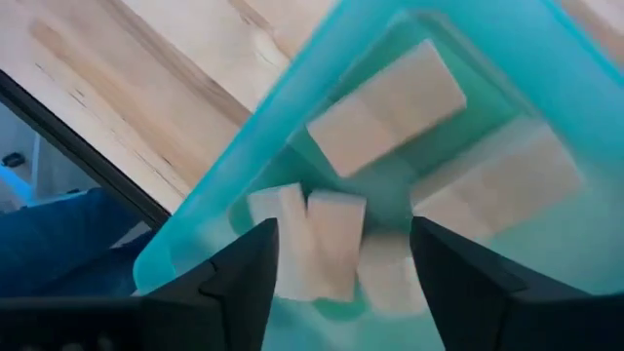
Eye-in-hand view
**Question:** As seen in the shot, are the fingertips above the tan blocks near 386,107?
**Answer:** no

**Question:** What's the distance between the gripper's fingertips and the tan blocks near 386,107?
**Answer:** 5 centimetres

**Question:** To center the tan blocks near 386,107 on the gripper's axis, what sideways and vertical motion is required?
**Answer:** 2 centimetres to the right, 4 centimetres up

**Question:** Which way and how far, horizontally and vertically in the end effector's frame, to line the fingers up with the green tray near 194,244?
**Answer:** 9 centimetres to the left, 6 centimetres down

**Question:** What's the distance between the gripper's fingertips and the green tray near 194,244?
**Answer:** 14 centimetres

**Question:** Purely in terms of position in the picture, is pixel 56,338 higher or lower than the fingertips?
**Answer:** lower

